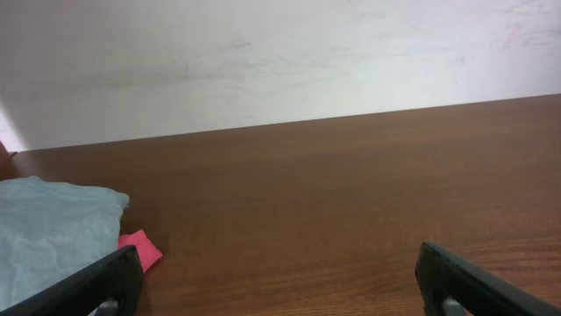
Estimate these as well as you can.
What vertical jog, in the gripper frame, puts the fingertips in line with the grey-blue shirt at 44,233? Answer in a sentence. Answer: In the gripper's frame, the vertical correction needed to align with the grey-blue shirt at 44,233 is 109 millimetres down.
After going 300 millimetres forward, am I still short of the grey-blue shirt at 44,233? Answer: Nope
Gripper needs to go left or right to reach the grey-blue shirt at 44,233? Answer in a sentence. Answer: From the hand's current position, the grey-blue shirt at 44,233 is to the left.
